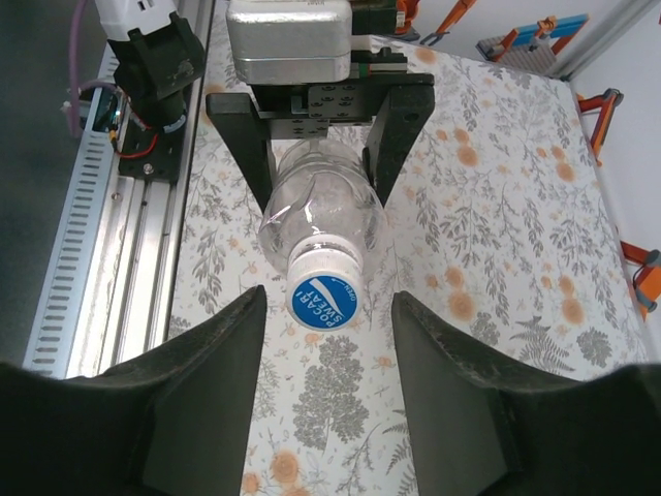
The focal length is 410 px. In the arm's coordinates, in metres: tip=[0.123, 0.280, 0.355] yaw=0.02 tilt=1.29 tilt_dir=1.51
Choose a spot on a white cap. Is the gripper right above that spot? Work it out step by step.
White cap: at (324, 276)
Going straight down, the gripper lands at: (327, 298)
Error right in the image ≈ -0.003 m
Error up in the image ≈ 0.007 m
Image right, in the arm's axes = (cos(yaw), sin(yaw)) = (cos(0.02), sin(0.02)) = (1.000, 0.020)
Image up, in the arm's axes = (-sin(yaw), cos(yaw)) = (-0.020, 1.000)
Move = error right * image right + error up * image up = -0.003 * (1.000, 0.020) + 0.007 * (-0.020, 1.000) = (-0.003, 0.007) m
New position = tip + move = (0.123, 0.280) + (-0.003, 0.007) = (0.120, 0.287) m
Length of the move = sqrt((-0.003)^2 + 0.007^2) = 0.008 m
Lined up (within 0.02 m)? 0.008 < 0.02, so yes
